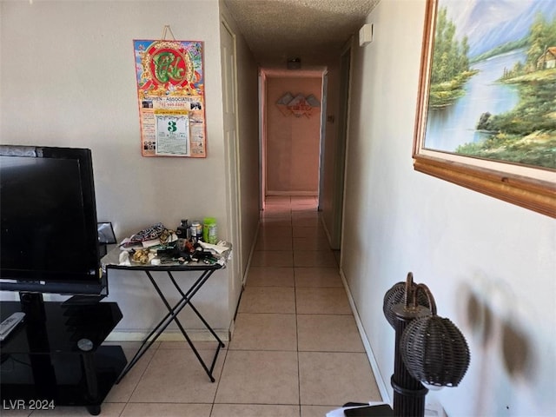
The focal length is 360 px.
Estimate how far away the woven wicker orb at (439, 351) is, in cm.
80.5
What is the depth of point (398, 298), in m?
1.051
